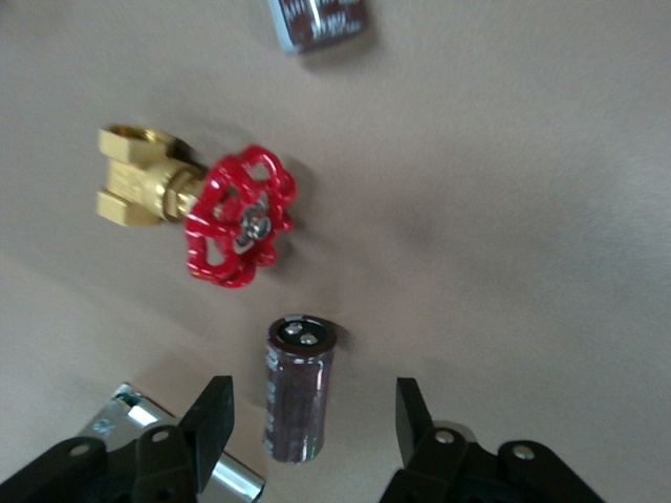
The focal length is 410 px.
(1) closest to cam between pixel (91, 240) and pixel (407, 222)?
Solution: pixel (407, 222)
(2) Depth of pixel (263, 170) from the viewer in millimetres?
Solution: around 141 millimeters
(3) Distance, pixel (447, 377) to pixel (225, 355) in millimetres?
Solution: around 107 millimeters
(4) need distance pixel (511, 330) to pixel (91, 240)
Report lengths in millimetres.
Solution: around 194 millimeters
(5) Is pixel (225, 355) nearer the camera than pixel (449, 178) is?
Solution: no
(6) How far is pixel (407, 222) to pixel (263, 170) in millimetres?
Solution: around 60 millimeters
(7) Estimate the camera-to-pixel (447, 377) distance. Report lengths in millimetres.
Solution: around 187 millimeters
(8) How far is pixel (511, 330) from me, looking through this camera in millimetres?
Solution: around 173 millimeters
